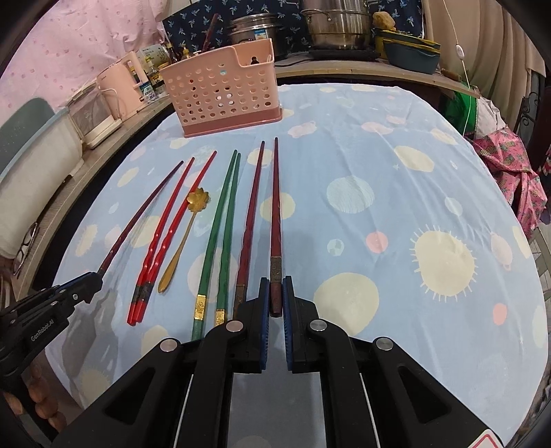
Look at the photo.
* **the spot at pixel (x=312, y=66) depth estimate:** 53.7 cm.
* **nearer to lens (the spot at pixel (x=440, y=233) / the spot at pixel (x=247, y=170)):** The spot at pixel (x=440, y=233).
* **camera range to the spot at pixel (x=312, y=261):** 16.1 cm.
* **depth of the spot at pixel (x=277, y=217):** 18.2 cm.
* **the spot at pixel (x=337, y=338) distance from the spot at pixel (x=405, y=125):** 34.5 cm.
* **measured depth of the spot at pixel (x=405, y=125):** 26.7 cm.
